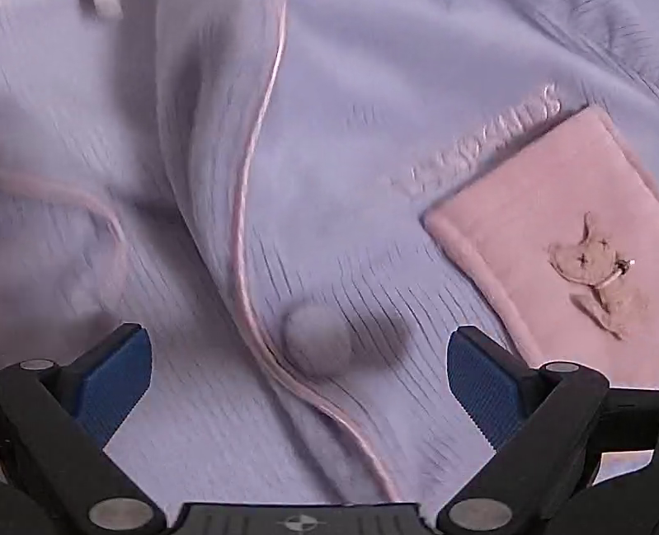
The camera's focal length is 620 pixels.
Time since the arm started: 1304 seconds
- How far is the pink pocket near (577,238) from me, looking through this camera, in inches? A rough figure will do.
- 8 inches
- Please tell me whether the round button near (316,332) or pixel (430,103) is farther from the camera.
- pixel (430,103)
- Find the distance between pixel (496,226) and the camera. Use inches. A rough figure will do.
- 8 inches
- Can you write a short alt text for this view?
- A robot gripper hovers over soft lavender fabric with pink trim, a round button and a pink pocket.
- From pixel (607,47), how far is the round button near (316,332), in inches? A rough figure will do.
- 7 inches
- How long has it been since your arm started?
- It has been 1304 seconds since my arm started.
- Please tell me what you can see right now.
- I see a pale purple garment with pink piping, a round button, raised lettering and a pink patch with a small brown animal on it, with my gripper's fingers at the bottom.
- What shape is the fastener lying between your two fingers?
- Round, like a ball
